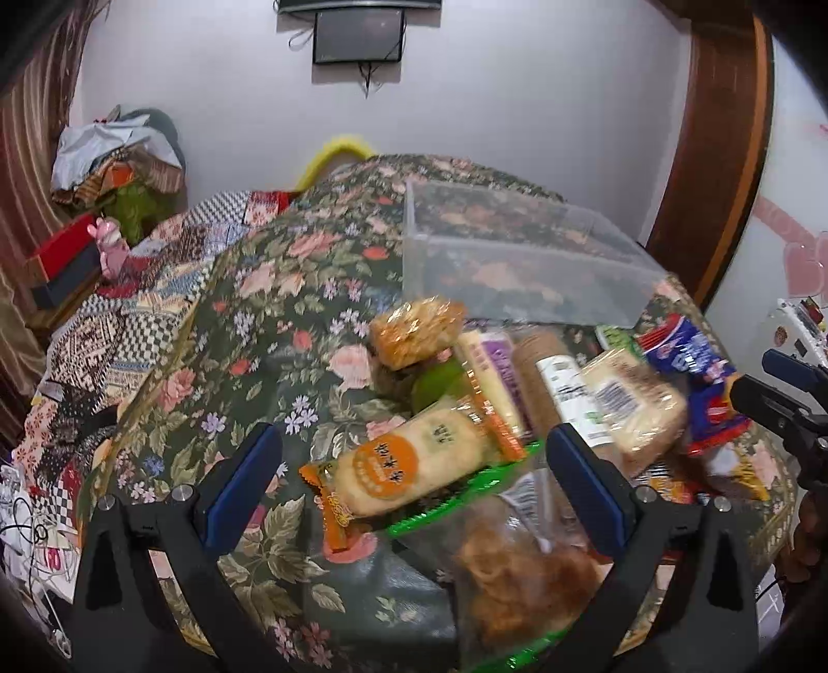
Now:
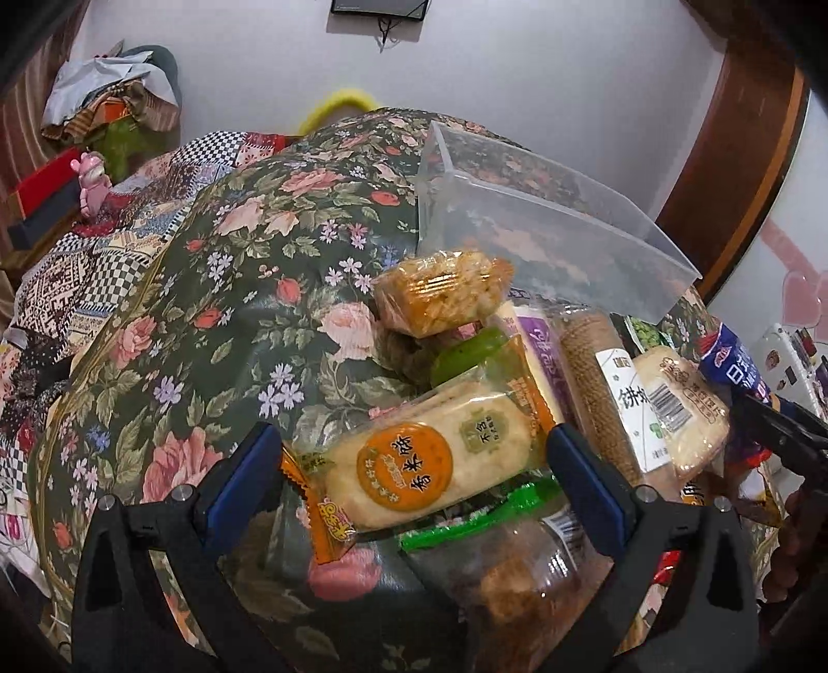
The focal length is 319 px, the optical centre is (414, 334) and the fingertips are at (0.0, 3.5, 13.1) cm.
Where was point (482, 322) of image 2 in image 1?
[453, 349]
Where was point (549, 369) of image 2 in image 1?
[508, 381]
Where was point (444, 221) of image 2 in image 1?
[424, 268]
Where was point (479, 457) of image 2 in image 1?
[438, 454]
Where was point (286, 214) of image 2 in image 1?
[294, 276]
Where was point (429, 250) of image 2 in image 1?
[409, 297]
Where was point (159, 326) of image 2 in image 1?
[199, 376]
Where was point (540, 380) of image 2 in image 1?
[497, 391]
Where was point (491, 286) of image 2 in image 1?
[447, 325]
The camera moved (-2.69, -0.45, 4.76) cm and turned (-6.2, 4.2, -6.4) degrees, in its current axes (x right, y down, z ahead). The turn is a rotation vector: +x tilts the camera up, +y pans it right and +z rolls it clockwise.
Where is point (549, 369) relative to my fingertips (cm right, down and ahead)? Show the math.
Match in image 1: (508, 381)
Lens distortion: too large to triangulate
Depth: about 15.3 cm
Right of the camera: about 6.9 cm
Down from the camera: about 1.8 cm
From the fingertips = (right, down, depth) - fingertips = (6.9, 1.8, 15.3) - (0.0, 3.5, 13.1) = (6.9, -1.7, 2.2) cm
Would the fingertips close on that exact spot? no
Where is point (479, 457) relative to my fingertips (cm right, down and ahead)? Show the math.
Match in image 1: (438, 454)
Lens distortion: small
With the camera's turn undone = (438, 454) rotated by (6.2, -4.2, 6.4) degrees = (403, 416)
Shift in x = 403 - 479 = -76 px
Pixels from centre = 403 - 414 = -11 px
Depth = (focal length * move right - pixels from centre * move ahead) / shift = (319 * (-2.69) - (-11) * 4.76) / (-76) = (-858.11 - (-52.36)) / (-76) = -805.75 / (-76) = 10.6 cm
Right of the camera: about 2.3 cm
Down from the camera: about 4.4 cm
From the fingertips = (right, down, depth) - fingertips = (2.3, 4.4, 10.6) - (0.0, 3.5, 13.1) = (2.3, 0.9, -2.5) cm
Would the fingertips close on that exact spot? maybe
